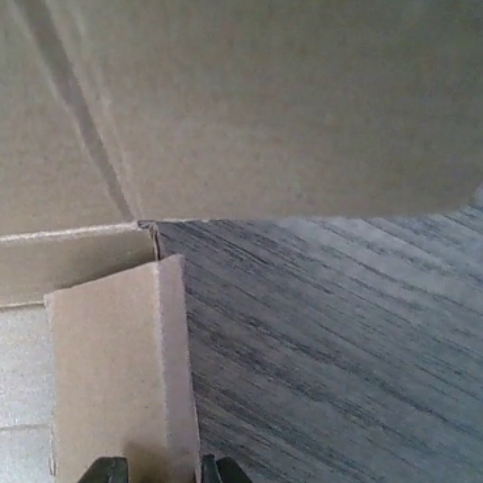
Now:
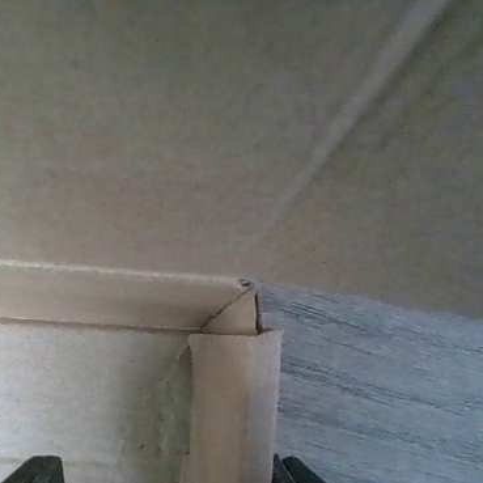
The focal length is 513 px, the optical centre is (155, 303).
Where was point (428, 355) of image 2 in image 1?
[472, 481]
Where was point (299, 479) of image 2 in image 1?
on the gripper
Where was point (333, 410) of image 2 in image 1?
out of view
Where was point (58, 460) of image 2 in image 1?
on the gripper
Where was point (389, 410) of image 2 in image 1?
out of view
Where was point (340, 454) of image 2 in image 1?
out of view
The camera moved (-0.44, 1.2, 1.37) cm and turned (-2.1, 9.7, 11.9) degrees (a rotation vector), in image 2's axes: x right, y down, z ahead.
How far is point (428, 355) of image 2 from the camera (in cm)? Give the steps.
Match in image 1: (472, 481)
Lens distortion: small
With the camera's turn undone = (472, 481) rotated by (2.1, -9.7, -11.9) degrees = (385, 392)
Shift in x = 385 − 428 = -43 px
Pixels from centre = 385 − 155 = 230 px
Depth = (focal length × move right − pixels from centre × move ahead) ÷ shift = (513 × (-0.44) − 230 × 1.37) ÷ (-43) = (-225.72 − 315.1) ÷ (-43) = -540.82 ÷ (-43) = 12.6 cm
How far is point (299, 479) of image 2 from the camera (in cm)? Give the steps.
Match in image 1: it moves with the camera, so can't triangulate
Depth by eye ≈ 8.4 cm
